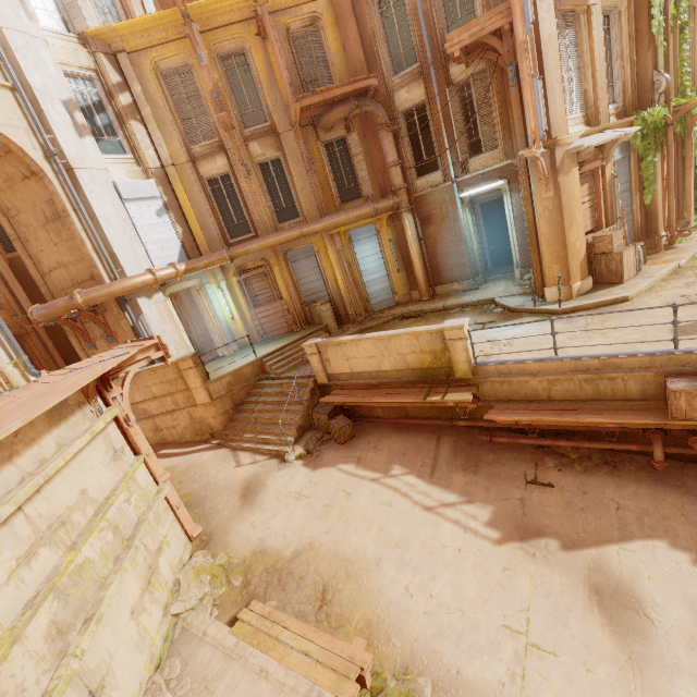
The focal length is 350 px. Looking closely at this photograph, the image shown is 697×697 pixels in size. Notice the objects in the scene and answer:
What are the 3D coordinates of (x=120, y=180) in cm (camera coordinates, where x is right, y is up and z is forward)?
(-827, 610, 1263)

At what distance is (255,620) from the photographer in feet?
21.5

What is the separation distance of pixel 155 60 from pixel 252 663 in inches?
725

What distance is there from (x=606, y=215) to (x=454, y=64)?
759cm

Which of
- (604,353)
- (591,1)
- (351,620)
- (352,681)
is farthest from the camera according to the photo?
(591,1)

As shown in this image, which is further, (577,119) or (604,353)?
(577,119)

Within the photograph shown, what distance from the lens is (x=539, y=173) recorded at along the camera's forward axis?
9.87 metres

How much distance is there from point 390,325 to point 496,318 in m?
4.44

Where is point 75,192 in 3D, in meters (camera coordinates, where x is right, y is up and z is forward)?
(-8.87, 5.08, 11.33)

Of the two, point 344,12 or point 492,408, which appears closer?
point 492,408

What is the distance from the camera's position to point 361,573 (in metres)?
7.23

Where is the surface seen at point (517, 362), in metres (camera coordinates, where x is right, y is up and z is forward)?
(4.09, -0.33, 8.41)

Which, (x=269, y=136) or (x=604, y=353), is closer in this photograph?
(x=604, y=353)

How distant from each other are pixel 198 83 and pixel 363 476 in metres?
15.6

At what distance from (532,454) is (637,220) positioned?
10.3m

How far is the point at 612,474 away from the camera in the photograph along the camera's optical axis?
7.75 metres

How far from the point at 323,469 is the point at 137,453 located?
4.70 metres

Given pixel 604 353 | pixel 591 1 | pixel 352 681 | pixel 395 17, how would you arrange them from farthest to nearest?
pixel 395 17 → pixel 591 1 → pixel 604 353 → pixel 352 681

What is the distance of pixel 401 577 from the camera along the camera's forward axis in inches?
277

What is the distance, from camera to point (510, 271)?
1537cm

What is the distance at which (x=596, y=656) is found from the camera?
541 centimetres

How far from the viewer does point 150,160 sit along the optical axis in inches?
530

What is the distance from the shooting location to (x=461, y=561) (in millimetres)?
7117
